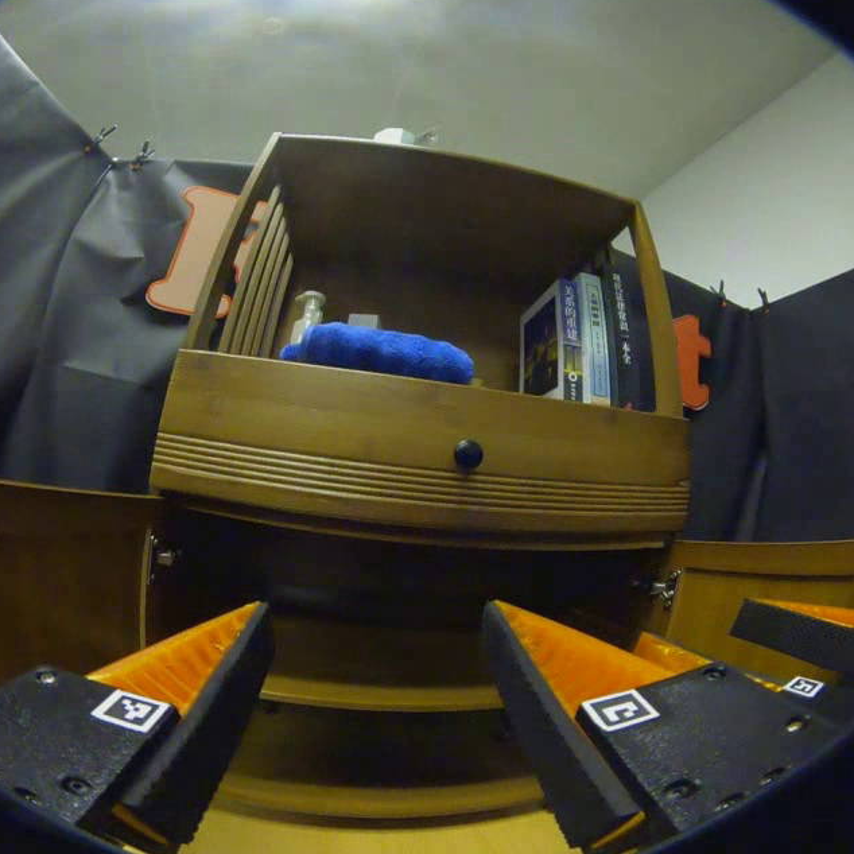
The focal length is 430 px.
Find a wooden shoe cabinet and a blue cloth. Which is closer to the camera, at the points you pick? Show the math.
Wooden shoe cabinet: at (420, 449), depth ≈ 35.2 cm
Blue cloth: at (381, 353), depth ≈ 41.3 cm
Compare the depths: 35.2 < 41.3
Answer: wooden shoe cabinet
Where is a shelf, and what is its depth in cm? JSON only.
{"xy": [381, 672], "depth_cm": 42.2}
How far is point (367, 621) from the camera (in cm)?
60.5
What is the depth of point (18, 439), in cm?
50.3
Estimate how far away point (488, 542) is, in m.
0.345
